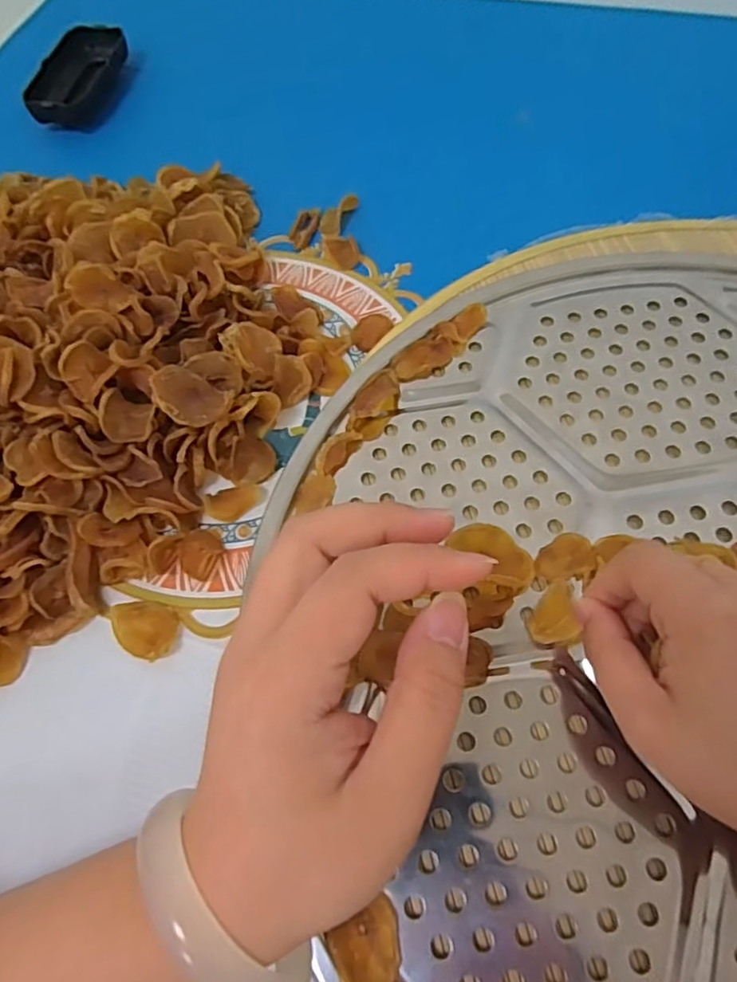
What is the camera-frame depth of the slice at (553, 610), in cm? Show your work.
Edge pixels: (554, 582), (553, 646)
True span across the line of sight ≈ 3.0 cm
Span in pixels = √((554 − 553)² + (646 − 582)²) = 64 px
Focal length ≈ 620 px
Distance from the camera = focal length × true span / span in pixels = 620 × 3.0 / 64 = 29.1 cm
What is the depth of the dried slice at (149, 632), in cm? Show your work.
Edge pixels: (112, 630), (182, 630)
True span across the line of sight ≈ 3.5 cm
Span in pixels = 182 − 112 = 70 px
Distance from the camera = focal length × true span / span in pixels = 620 × 3.5 / 70 = 31.0 cm
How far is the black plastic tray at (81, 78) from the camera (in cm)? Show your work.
Edge pixels: (113, 26), (49, 127)
True span across the line of sight ≈ 9.8 cm
Span in pixels = √((113 − 49)² + (127 − 26)²) = 120 px
Distance from the camera = focal length × true span / span in pixels = 620 × 9.8 / 120 = 50.6 cm
